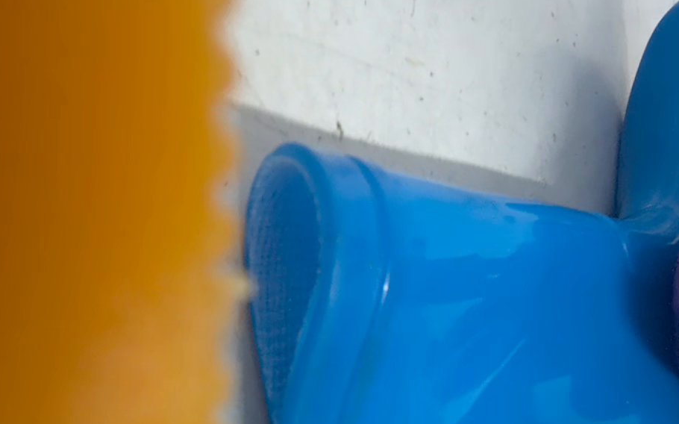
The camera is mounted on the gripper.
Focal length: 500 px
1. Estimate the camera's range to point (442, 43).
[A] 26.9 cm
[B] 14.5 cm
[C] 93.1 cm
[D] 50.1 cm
B
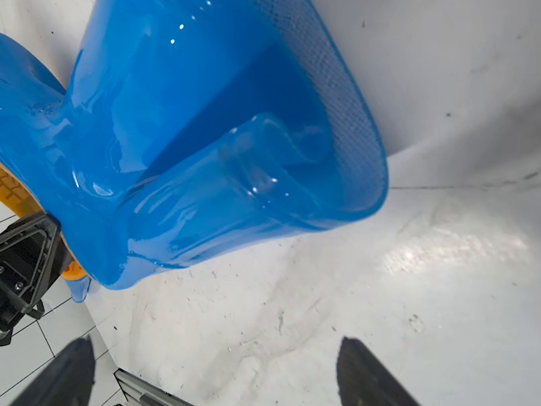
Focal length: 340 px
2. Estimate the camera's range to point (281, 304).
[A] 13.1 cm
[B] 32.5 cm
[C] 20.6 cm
C
